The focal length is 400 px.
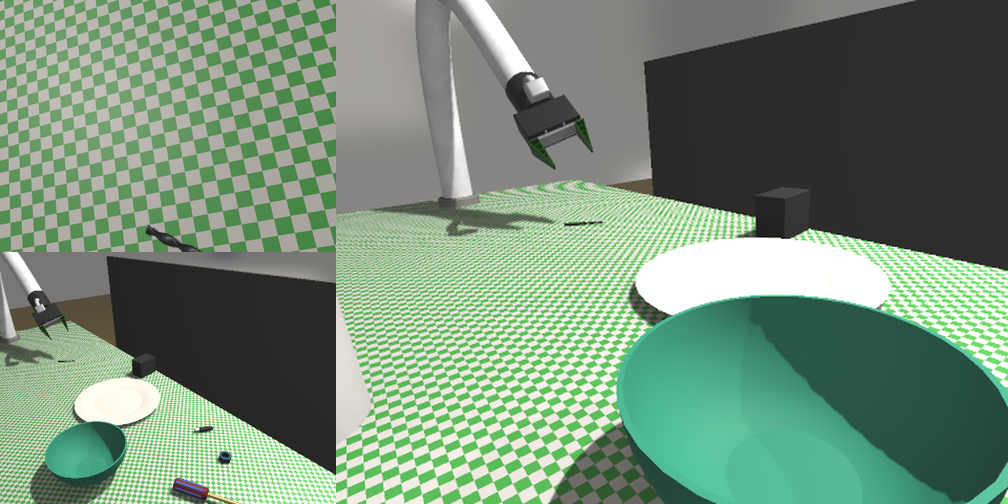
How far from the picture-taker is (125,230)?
0.222 meters

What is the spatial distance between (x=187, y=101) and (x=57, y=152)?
86 millimetres

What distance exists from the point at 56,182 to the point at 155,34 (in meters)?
0.108

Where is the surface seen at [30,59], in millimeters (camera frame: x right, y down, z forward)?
(-94, -45, 272)

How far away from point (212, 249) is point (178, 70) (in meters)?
0.100

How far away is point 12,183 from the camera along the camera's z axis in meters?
0.251

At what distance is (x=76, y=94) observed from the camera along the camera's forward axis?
0.254m

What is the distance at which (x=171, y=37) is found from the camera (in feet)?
0.799

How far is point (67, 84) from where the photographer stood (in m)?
0.258

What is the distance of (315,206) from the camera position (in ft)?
0.647

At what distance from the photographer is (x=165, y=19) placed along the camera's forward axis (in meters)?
0.248

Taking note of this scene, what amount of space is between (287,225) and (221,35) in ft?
0.361

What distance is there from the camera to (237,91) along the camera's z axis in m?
0.223

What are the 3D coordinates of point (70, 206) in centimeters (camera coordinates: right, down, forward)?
(-5.7, 4.7, 23.6)

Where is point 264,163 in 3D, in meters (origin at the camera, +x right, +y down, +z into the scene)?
(0.050, 0.019, 0.209)

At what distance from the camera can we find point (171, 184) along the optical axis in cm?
22.1
